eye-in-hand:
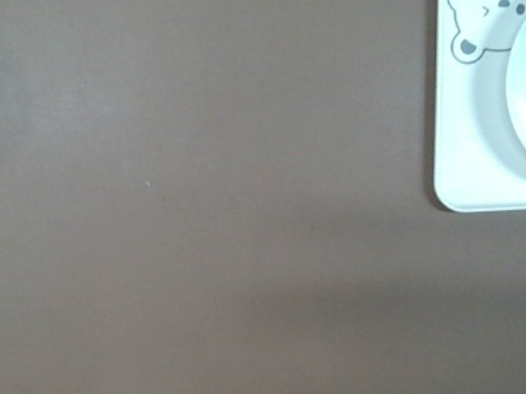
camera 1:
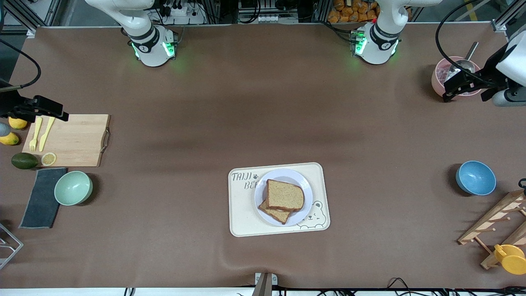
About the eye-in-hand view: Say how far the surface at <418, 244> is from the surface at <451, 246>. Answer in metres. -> 0.037
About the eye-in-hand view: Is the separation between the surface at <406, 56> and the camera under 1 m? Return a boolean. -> true
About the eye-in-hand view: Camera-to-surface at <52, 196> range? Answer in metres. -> 0.591
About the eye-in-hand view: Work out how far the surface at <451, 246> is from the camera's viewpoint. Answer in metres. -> 0.644
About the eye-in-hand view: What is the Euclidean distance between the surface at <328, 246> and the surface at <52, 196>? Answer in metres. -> 0.306
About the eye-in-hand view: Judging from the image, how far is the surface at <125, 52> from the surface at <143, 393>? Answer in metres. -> 0.378
